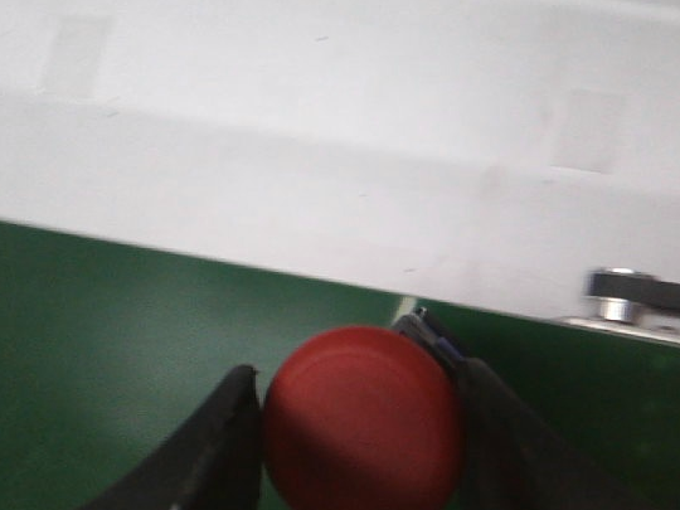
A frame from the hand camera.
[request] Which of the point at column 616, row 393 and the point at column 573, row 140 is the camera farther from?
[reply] the point at column 573, row 140
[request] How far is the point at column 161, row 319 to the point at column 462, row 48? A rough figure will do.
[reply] about 201 millimetres
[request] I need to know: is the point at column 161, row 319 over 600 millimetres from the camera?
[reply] no
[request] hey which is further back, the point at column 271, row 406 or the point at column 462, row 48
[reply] the point at column 462, row 48
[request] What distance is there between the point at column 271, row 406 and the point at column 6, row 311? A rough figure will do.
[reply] about 193 millimetres
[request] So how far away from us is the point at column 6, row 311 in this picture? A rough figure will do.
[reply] about 256 millimetres
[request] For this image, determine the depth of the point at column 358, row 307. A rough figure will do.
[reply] about 232 millimetres
